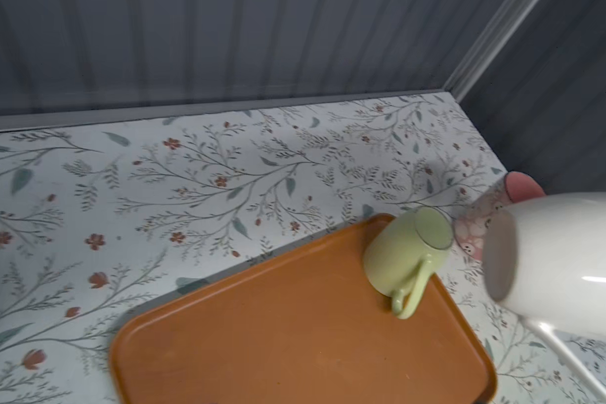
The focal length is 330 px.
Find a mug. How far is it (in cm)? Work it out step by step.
Pixel: (408, 251)
Edges: (382, 293), (433, 208)
Size in the image = √((433 − 382)² + (293 − 208)²) = 99 px
Real size ≈ 11.9 cm
Depth = focal length × real size ÷ size in the image = 330 × 11.9 ÷ 99 = 39.7 cm
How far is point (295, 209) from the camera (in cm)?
44.6
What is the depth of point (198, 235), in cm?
37.9
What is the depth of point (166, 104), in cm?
46.7
